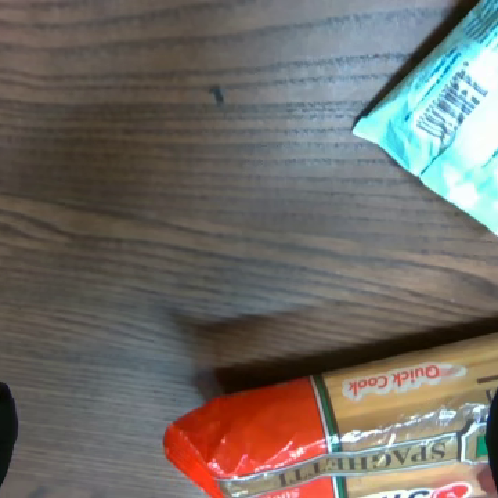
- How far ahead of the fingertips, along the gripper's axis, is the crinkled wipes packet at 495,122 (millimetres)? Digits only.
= 92
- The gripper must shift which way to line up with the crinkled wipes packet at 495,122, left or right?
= right
